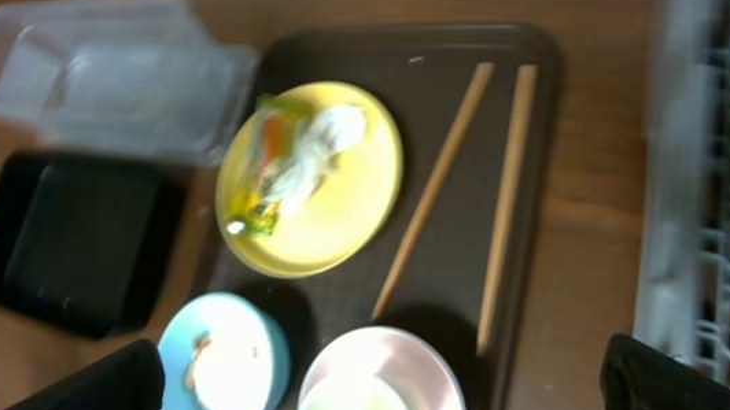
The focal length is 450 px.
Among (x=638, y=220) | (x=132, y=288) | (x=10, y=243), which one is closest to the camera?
(x=638, y=220)

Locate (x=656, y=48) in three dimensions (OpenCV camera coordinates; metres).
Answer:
(0.226, -0.121, 0.340)

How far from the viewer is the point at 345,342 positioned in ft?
1.067

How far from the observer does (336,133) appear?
0.415 m

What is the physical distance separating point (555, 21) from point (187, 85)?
1.292 ft

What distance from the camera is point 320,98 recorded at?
0.434 metres

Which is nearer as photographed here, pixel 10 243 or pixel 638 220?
pixel 638 220

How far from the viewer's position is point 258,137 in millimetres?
440

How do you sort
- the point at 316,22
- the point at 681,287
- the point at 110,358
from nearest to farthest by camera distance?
1. the point at 110,358
2. the point at 681,287
3. the point at 316,22

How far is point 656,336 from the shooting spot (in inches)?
9.43

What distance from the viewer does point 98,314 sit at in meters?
0.479

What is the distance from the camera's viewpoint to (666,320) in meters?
0.233

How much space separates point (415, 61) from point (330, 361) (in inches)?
10.91

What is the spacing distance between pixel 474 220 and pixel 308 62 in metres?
0.243

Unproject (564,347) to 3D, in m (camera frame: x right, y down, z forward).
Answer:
(0.143, 0.102, 0.312)

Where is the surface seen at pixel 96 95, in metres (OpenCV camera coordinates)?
(-0.348, -0.143, 0.583)

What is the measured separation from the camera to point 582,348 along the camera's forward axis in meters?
0.307

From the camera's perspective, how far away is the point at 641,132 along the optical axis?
332 millimetres

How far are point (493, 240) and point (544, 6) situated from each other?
21.5 centimetres

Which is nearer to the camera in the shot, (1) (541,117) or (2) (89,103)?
(1) (541,117)

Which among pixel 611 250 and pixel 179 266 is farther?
pixel 179 266

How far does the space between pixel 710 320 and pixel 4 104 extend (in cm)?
74.2

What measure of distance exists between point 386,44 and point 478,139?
0.137 metres
